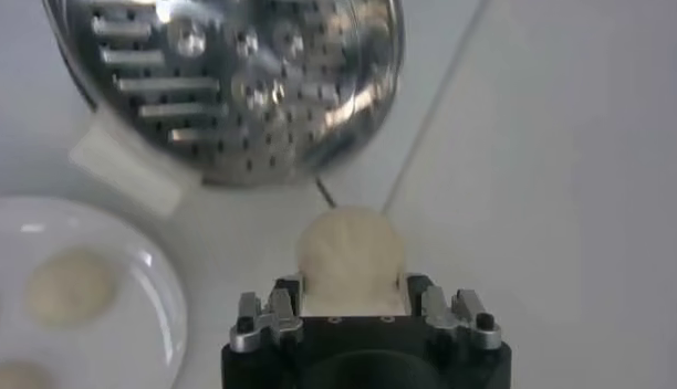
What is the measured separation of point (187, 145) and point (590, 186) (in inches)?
38.15

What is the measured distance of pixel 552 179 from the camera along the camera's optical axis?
858 mm

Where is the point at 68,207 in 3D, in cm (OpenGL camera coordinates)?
(-29.5, -1.4, -39.1)

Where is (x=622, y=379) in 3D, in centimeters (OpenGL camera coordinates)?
(78.0, -50.9, -99.1)

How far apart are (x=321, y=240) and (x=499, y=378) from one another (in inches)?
4.93

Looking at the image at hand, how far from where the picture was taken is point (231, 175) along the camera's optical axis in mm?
359

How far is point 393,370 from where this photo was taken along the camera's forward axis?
5.07 inches

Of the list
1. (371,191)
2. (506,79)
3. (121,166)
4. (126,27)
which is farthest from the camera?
(506,79)

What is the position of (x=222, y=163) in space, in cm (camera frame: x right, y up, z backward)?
(-11.3, 3.1, -35.5)

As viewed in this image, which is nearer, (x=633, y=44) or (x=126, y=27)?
(x=126, y=27)

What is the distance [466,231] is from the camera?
723mm

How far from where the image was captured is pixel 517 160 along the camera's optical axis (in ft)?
2.632

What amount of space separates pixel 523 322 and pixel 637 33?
0.898 m

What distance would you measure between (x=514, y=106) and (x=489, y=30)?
0.561ft

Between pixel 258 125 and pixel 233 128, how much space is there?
0.025 meters

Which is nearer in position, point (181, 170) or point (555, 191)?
point (181, 170)

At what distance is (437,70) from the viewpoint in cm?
69.1

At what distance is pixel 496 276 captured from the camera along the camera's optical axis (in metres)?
0.762

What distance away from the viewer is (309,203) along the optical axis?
55.6cm

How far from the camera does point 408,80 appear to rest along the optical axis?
2.145 ft

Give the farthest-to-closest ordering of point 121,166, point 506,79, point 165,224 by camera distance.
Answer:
1. point 506,79
2. point 165,224
3. point 121,166

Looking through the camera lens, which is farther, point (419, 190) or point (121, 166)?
point (419, 190)

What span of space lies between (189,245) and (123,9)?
0.907 feet
